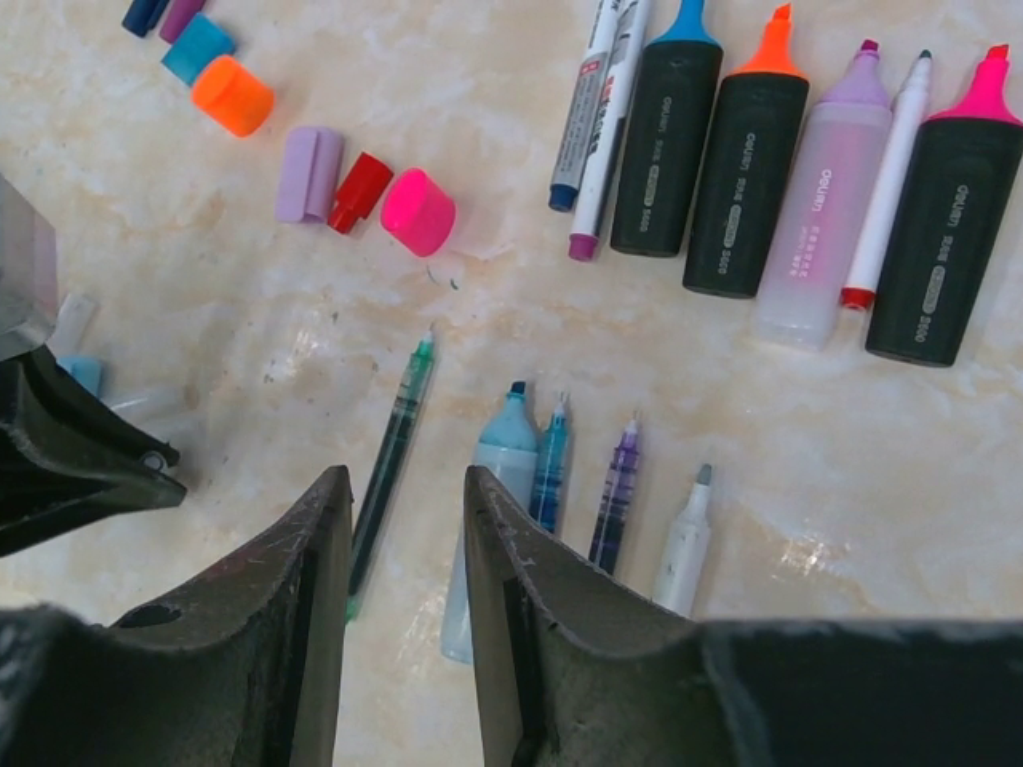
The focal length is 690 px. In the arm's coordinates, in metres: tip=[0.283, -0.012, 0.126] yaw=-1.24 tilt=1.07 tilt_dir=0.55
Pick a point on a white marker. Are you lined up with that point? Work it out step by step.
White marker: pixel (913, 96)
Spot straight below the gripper: (525, 491)
Gap right in the picture ≈ 0.130 m
Gap up in the picture ≈ 0.124 m
Picture right, in the arm's axes = (cos(yaw), sin(yaw)) = (cos(-1.24), sin(-1.24)) = (0.325, -0.946)
Picture up, in the arm's axes = (-sin(yaw), cos(yaw)) = (0.946, 0.325)
Move = gap right × picture right + gap up × picture up = 0.130 × (0.325, -0.946) + 0.124 × (0.946, 0.325) = (0.160, -0.083) m
Target = tip + move = (0.283, -0.012) + (0.160, -0.083) = (0.443, -0.095) m
Distance to move = √(0.160² + (-0.083)²) = 0.180 m
Lined up (within 0.02 m)? 0.180 ≥ 0.02, so no
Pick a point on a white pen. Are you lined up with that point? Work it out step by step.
White pen: pixel (632, 35)
Spot straight below the gripper: (525, 491)
Gap right in the picture ≈ 0.046 m
Gap up in the picture ≈ 0.166 m
Picture right, in the arm's axes = (cos(yaw), sin(yaw)) = (cos(-1.24), sin(-1.24)) = (0.325, -0.946)
Picture up, in the arm's axes = (-sin(yaw), cos(yaw)) = (0.946, 0.325)
Move = gap right × picture right + gap up × picture up = 0.046 × (0.325, -0.946) + 0.166 × (0.946, 0.325) = (0.172, 0.010) m
Target = tip + move = (0.283, -0.012) + (0.172, 0.010) = (0.455, -0.002) m
Distance to move = √(0.172² + 0.010²) = 0.172 m
Lined up (within 0.02 m)? 0.172 ≥ 0.02, so no
